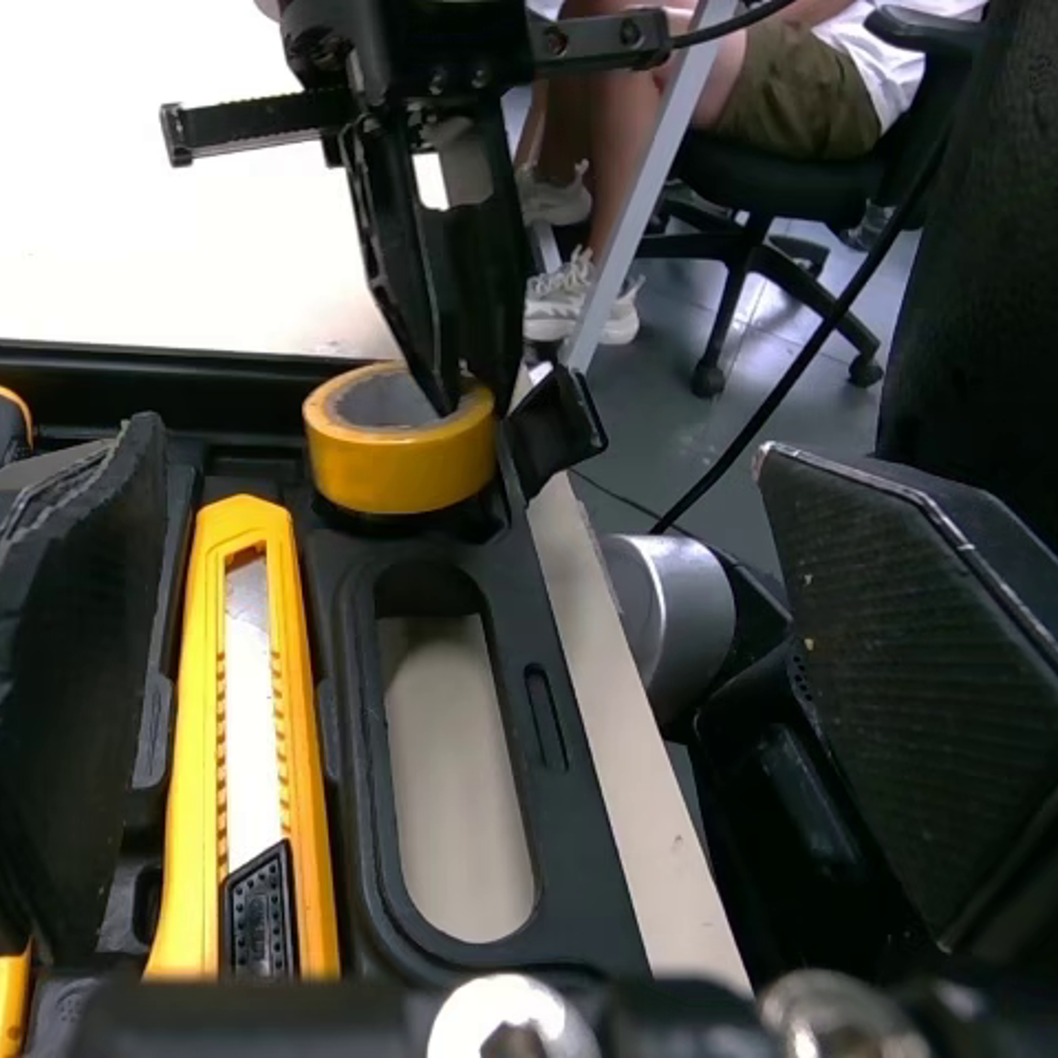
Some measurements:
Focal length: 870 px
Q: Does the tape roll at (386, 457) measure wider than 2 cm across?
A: yes
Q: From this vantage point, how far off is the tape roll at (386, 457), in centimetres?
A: 20.2 cm
